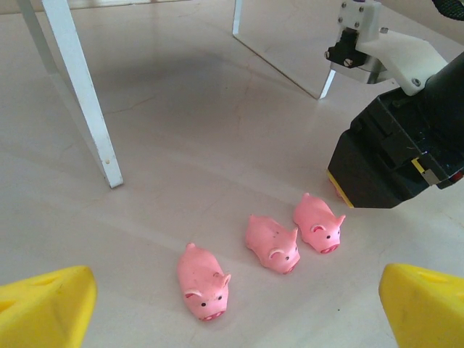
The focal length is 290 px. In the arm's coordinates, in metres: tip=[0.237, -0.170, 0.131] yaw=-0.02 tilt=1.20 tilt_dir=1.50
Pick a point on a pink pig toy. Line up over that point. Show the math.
Pink pig toy: at (271, 242)
Spot straight below the gripper: below the image
Error right in the image ≈ 0.039 m
Error up in the image ≈ 0.068 m
Image right, in the arm's axes = (cos(yaw), sin(yaw)) = (cos(-0.02), sin(-0.02)) = (1.000, -0.020)
Image up, in the arm's axes = (-sin(yaw), cos(yaw)) = (0.020, 1.000)
Move = error right * image right + error up * image up = 0.039 * (1.000, -0.020) + 0.068 * (0.020, 1.000) = (0.040, 0.067) m
Goal = tip + move = (0.237, -0.170) + (0.040, 0.067) = (0.277, -0.103) m
Distance to move = sqrt(0.040^2 + 0.067^2) = 0.078 m
Already lined up (within 0.02 m)? 0.078 >= 0.02, so no
